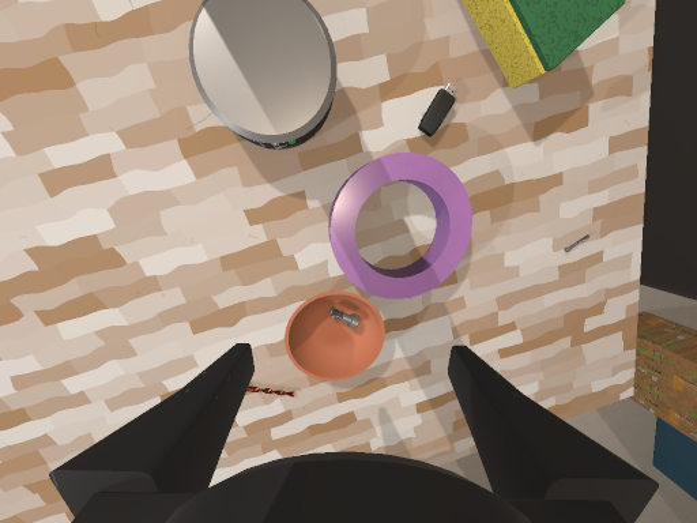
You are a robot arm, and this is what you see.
Question: what depth is the can @ [264, 68] at
No need to be exact. Write numbers in words.
Answer: Fifteen centimetres

Question: what depth is the bowl @ [331, 338] at
No need to be exact. Write numbers in words.
Answer: Twenty-four centimetres

Question: what depth is the spot at pixel [297, 117] at
No need to be exact. Write numbers in words.
Answer: Sixteen centimetres

Question: what depth is the bolt @ [343, 316] at
No need to be exact. Write numbers in words.
Answer: Twenty-two centimetres

Question: what depth is the plug @ [437, 111] at
No need to be exact. Write numbers in words.
Answer: Nineteen centimetres

Question: what depth is the spot at pixel [252, 315] at
No need to be exact. Write numbers in words.
Answer: Twenty-three centimetres

Question: How far does the camera sit from the spot at pixel [694, 258]? No need to be exact. Write numbers in words.
Answer: Forty-three centimetres

Question: I'm trying to figure out if the spot at pixel [7, 495] or the spot at pixel [203, 120] is closer to the camera. Which?
Answer: The spot at pixel [203, 120]

